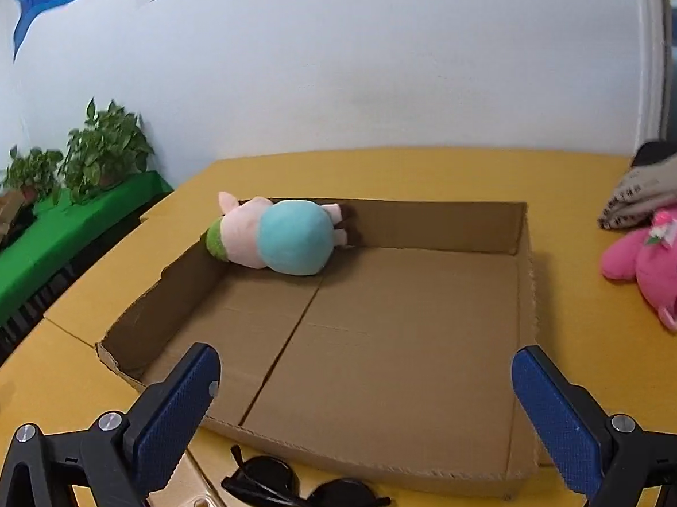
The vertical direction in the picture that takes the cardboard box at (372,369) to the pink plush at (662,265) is up.
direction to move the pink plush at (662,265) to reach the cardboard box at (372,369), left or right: left
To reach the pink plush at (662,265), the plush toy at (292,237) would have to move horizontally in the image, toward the right.
